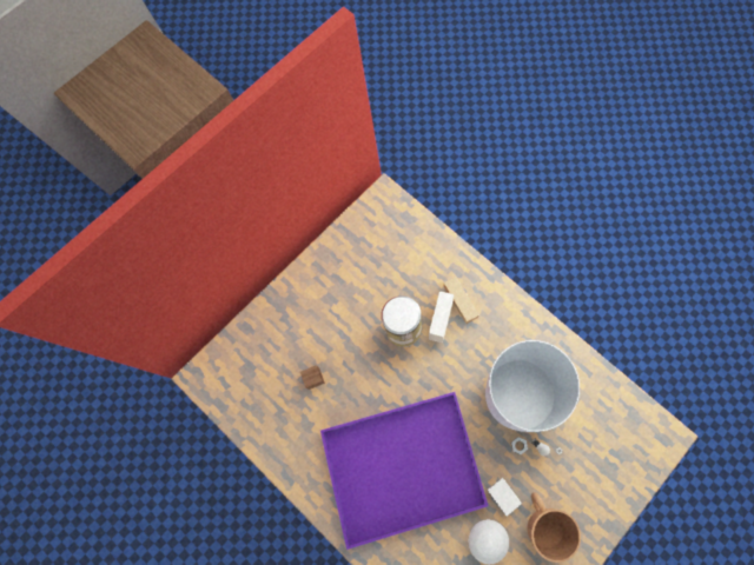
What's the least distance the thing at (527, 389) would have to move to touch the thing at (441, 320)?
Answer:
102 mm.
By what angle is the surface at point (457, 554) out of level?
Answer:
0°.
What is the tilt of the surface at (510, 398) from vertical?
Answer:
90°.
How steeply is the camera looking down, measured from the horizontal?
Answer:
73°.
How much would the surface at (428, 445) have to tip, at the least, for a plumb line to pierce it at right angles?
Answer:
0°.
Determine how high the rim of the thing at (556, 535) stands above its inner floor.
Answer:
82 mm.
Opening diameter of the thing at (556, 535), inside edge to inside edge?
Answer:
71 mm.
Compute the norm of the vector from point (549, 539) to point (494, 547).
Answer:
118 mm.
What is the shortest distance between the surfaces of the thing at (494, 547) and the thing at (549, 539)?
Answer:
33 mm.
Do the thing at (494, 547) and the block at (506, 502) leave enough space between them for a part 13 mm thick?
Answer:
Yep.
